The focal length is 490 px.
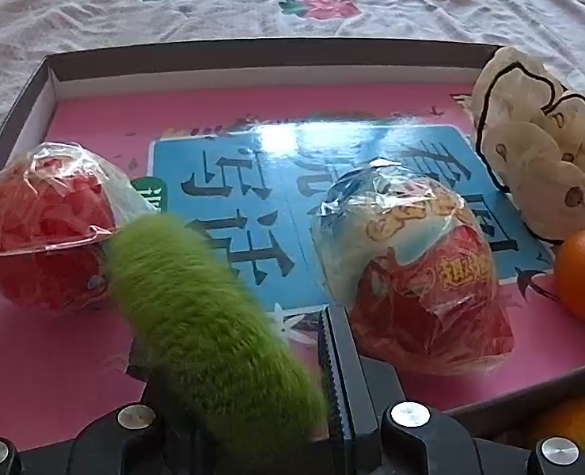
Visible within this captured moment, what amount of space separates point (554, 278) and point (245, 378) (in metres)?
0.15

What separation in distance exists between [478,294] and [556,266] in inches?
2.66

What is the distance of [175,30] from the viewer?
0.34m

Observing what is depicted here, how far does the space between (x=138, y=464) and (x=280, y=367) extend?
3.0 cm

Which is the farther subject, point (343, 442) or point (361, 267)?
point (361, 267)

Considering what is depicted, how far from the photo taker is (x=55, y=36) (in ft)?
1.02

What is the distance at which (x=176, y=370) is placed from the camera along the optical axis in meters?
0.08

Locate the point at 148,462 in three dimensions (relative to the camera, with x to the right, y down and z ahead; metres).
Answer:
(-0.024, 0.038, 0.074)

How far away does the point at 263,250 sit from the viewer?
0.610ft

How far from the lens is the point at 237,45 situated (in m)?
0.27

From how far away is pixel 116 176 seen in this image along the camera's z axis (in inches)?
5.88

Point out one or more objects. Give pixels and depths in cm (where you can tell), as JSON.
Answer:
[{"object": "cream scrunchie", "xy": [556, 153], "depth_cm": 18.3}, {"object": "fuzzy green ring", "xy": [208, 328]}, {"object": "red-and-white snack bag", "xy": [426, 280], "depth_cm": 12.3}, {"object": "red wrapped ball", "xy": [46, 237], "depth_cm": 12.0}]

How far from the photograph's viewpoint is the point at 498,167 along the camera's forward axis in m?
0.20

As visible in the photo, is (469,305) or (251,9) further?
(251,9)

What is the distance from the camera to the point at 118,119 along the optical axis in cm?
24.5

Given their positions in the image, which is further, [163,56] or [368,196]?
[163,56]

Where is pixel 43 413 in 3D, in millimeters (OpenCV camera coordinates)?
(-74, 54, 127)

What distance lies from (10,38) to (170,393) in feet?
1.10
